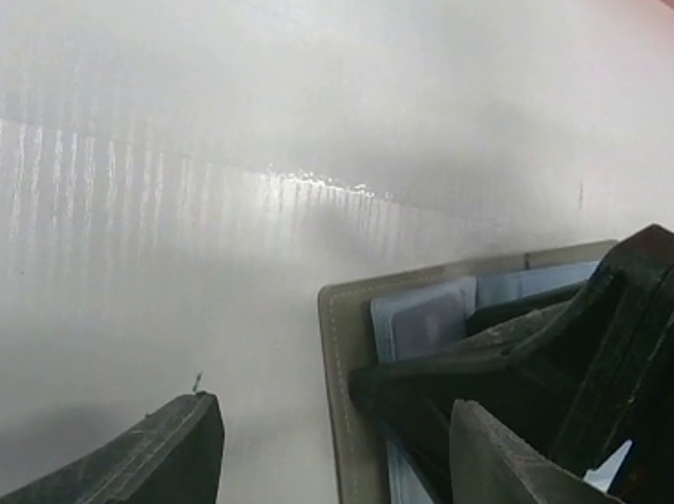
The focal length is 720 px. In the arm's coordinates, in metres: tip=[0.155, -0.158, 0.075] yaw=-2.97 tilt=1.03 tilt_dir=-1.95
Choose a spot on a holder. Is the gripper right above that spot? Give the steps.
Holder: pixel (366, 433)
Where the gripper would land: (179, 372)
Error right in the picture ≈ 0.069 m
Error up in the picture ≈ -0.027 m
Picture right, in the arm's axes = (cos(yaw), sin(yaw)) = (cos(-2.97), sin(-2.97)) = (-0.985, -0.171)
Picture up, in the arm's axes = (-sin(yaw), cos(yaw)) = (0.171, -0.985)
Move = error right × picture right + error up × picture up = 0.069 × (-0.985, -0.171) + (-0.027) × (0.171, -0.985) = (-0.073, 0.015) m
Goal = tip + move = (0.155, -0.158) + (-0.073, 0.015) = (0.082, -0.143) m
Distance to move = √((-0.073)² + 0.015²) = 0.075 m
Lined up (within 0.02 m)? 0.075 ≥ 0.02, so no
